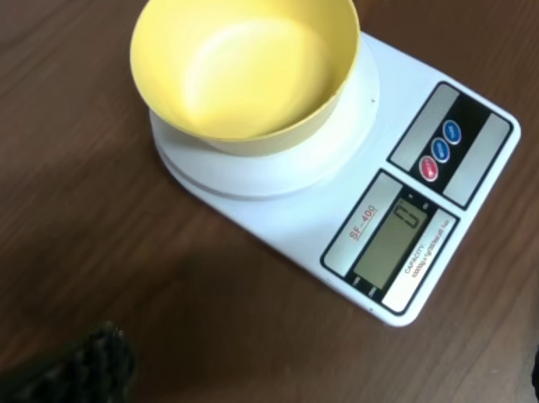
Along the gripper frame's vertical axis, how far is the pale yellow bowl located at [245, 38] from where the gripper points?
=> You'd move 1.3 in up.
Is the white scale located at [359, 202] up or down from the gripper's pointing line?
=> You'd move down.
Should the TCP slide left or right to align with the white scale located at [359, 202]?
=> Right, as far as I can tell.
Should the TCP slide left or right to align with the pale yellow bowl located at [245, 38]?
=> Left, as far as I can tell.
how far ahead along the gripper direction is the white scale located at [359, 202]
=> Around 6.4 in to go.
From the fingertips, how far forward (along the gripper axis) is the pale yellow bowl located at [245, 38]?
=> 8.8 in from the fingertips.
